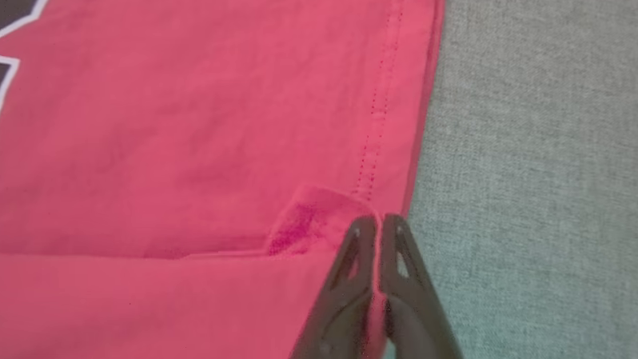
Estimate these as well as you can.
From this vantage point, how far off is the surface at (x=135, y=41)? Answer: 15.1 centimeters
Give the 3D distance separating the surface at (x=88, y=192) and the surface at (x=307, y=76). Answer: 8.3 centimeters
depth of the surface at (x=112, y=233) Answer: 13.6 centimeters
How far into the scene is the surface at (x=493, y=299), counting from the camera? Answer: 13.1 centimeters
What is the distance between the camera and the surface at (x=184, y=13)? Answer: 15.4 centimeters
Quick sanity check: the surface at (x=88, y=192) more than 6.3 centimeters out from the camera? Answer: Yep
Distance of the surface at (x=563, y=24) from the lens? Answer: 15.3 centimeters
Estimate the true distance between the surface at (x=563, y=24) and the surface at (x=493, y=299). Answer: 11.6 centimeters
